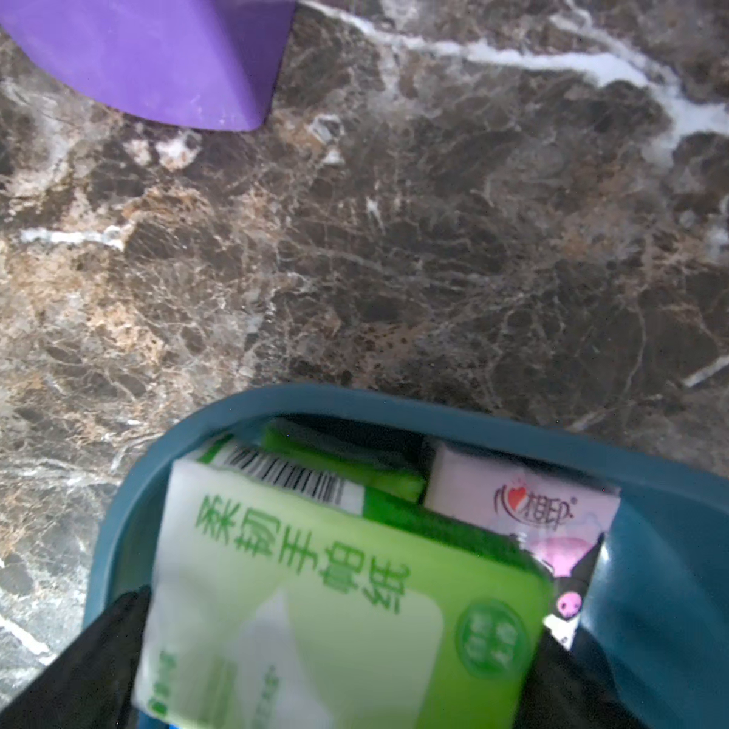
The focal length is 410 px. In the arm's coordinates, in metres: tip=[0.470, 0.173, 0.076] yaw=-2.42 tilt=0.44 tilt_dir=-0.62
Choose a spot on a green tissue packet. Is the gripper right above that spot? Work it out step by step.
Green tissue packet: pixel (300, 568)
Going straight down, the gripper lands at: (311, 608)
Gap right in the picture ≈ 0.001 m
Gap up in the picture ≈ 0.021 m
Picture right, in the arm's axes = (cos(yaw), sin(yaw)) = (cos(-2.42), sin(-2.42)) = (-0.751, -0.661)
Picture up, in the arm's axes = (-sin(yaw), cos(yaw)) = (0.661, -0.751)
Move = gap right * picture right + gap up * picture up = 0.001 * (-0.751, -0.661) + 0.021 * (0.661, -0.751) = (0.013, -0.016) m
Target = tip + move = (0.470, 0.173) + (0.013, -0.016) = (0.483, 0.157) m
Length of the move = sqrt(0.013^2 + (-0.016)^2) = 0.021 m
Lined up (within 0.02 m)? 0.021 >= 0.02, so no
